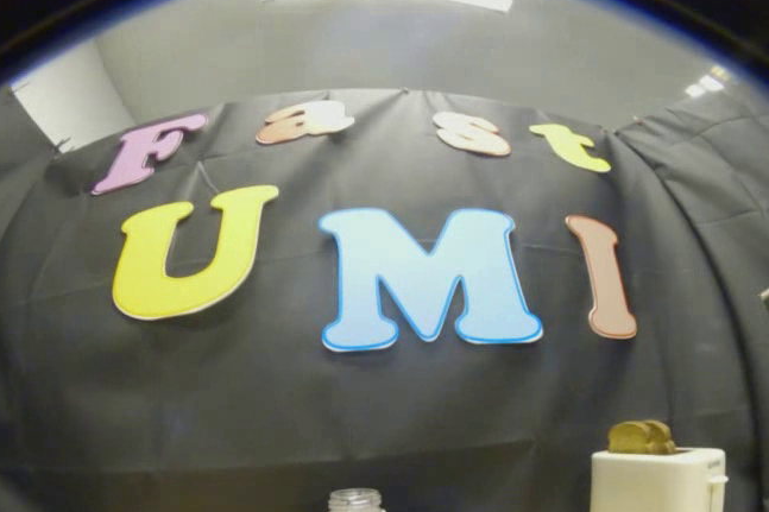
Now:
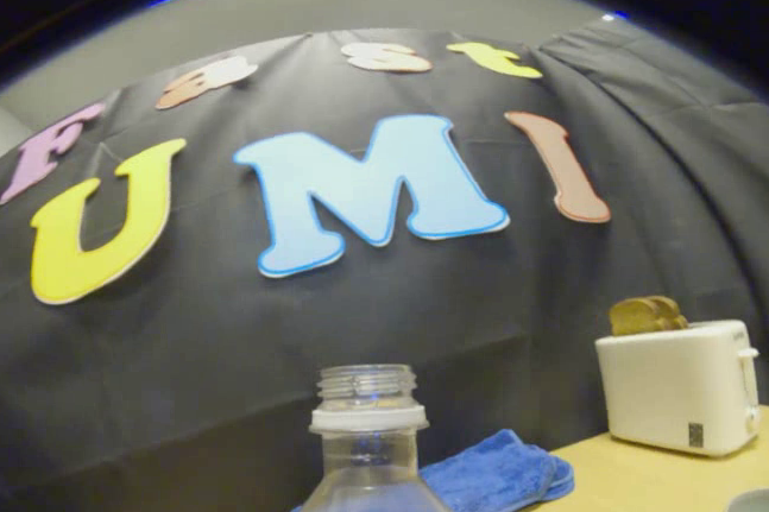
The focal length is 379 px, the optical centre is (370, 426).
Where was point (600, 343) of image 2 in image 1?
[596, 456]
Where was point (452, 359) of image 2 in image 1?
[465, 452]
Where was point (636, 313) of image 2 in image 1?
[631, 435]
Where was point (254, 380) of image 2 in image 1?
[296, 435]
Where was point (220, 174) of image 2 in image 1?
[304, 234]
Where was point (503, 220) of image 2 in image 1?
[537, 333]
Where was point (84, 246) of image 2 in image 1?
[169, 270]
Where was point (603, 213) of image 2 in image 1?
[630, 329]
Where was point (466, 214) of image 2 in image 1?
[507, 323]
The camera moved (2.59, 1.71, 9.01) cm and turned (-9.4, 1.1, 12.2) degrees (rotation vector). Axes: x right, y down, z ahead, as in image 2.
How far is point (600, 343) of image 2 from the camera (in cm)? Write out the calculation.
Same point in image 1: (596, 456)
Lens distortion: too large to triangulate
Estimated depth ≈ 48.7 cm
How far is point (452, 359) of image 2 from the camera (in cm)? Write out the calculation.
Same point in image 1: (465, 452)
Lens distortion: too large to triangulate
Estimated depth ≈ 52.8 cm
